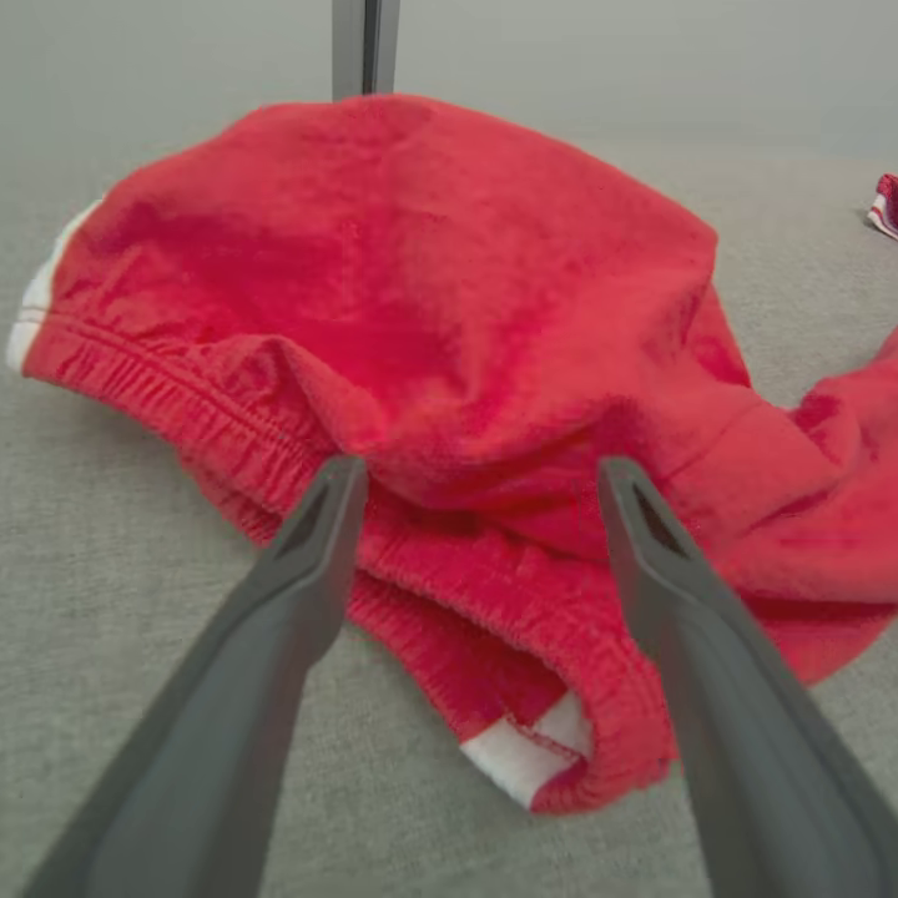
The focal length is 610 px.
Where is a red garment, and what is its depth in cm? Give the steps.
Pixel: (382, 284)
Edge pixels: (245, 118), (861, 649)
Size in pixels = sqrt((861 - 245)**2 + (649 - 118)**2) = 813 px
Real size ~ 22.4 cm
Depth = focal length * real size / size in pixels = 610 * 22.4 / 813 = 16.8 cm
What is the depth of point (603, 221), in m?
0.16
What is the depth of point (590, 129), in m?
0.73
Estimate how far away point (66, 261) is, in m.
0.15
